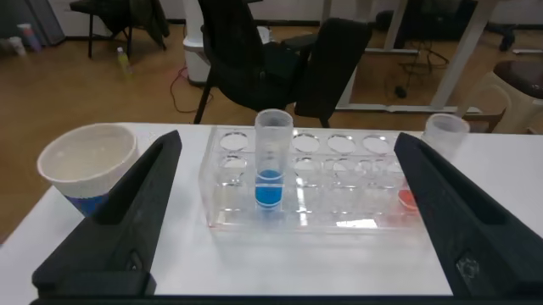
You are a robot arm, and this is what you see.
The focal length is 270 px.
[request] The surface at x=177, y=215 or the surface at x=419, y=124: which one is farther away from the camera? Tell me briefly.
[reply] the surface at x=419, y=124
[request] The surface at x=294, y=30 or the surface at x=345, y=62: which one is farther away from the camera? Tell me briefly.
[reply] the surface at x=294, y=30
[request] The surface at x=125, y=50 or the surface at x=235, y=122: which one is farther away from the camera? Tell me briefly.
[reply] the surface at x=125, y=50
